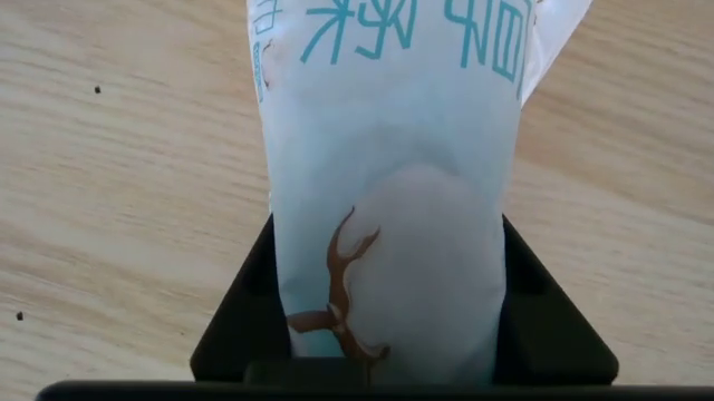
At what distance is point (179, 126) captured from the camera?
157mm

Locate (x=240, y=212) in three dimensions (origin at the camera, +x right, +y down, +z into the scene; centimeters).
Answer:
(-5.0, 0.4, 15.8)

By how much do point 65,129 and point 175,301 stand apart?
3.56 inches

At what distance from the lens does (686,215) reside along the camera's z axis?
0.156 meters

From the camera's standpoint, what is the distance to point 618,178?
15.7 cm

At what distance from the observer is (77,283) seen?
160mm

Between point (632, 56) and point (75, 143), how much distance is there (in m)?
0.246

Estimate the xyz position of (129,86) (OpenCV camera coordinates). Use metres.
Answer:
(-0.099, -0.051, 0.158)

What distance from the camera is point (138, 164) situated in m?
0.158

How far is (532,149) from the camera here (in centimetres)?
15.9

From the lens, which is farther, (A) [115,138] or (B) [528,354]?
(A) [115,138]

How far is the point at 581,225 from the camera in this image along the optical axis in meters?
0.158

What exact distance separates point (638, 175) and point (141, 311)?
0.224 m

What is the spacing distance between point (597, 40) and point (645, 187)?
0.220 feet

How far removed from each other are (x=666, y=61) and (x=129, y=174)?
0.237 metres

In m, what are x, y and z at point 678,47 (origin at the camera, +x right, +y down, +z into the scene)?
(0.138, -0.068, 0.155)

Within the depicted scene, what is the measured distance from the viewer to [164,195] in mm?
158

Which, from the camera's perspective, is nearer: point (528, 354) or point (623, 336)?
point (528, 354)

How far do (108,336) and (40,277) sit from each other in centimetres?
4.0

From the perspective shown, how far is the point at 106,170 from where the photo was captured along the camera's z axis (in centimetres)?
15.9

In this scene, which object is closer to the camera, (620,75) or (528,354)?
(528,354)
